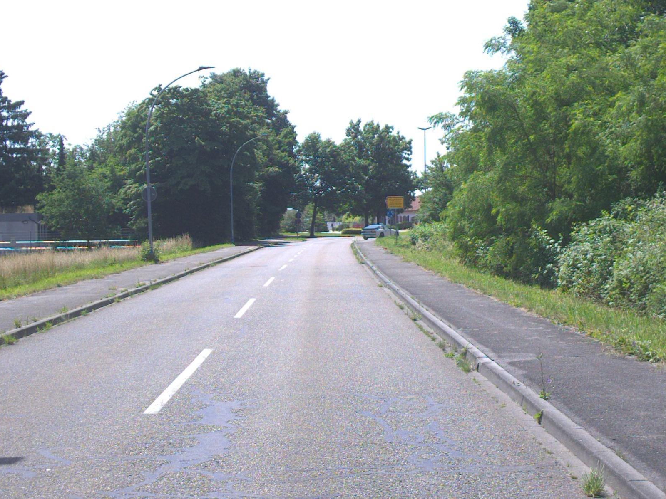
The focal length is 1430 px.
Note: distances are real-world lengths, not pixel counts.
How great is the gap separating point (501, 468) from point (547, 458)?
47 cm

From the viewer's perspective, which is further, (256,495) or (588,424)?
(588,424)

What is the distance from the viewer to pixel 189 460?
9.21m

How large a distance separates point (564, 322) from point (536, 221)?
17.7 m

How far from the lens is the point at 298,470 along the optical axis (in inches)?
347

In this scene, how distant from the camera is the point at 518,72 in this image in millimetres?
35891

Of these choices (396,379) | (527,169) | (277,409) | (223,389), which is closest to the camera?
(277,409)

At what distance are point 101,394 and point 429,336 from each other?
7.21 m

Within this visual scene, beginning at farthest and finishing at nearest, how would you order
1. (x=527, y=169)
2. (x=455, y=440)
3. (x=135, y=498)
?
(x=527, y=169), (x=455, y=440), (x=135, y=498)

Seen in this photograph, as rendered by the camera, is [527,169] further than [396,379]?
Yes

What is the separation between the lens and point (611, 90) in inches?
1541

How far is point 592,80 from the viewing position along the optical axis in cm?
3547

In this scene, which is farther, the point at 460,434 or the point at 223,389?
the point at 223,389

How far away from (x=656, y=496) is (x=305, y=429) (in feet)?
11.8

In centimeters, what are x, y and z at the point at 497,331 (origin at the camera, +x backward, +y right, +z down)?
(-1857, 215, 106)

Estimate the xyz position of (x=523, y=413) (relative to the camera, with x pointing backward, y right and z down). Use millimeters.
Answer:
(-11533, 1538, 1316)

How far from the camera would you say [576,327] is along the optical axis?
18732 mm

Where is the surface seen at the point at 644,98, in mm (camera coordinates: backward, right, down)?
(-32795, 7187, -3464)

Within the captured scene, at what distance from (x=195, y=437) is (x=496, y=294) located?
17.8 m

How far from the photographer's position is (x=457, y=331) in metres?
19.1

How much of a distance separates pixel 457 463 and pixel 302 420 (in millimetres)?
2165

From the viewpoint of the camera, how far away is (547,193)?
36767 millimetres

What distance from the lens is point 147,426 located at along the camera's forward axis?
420 inches
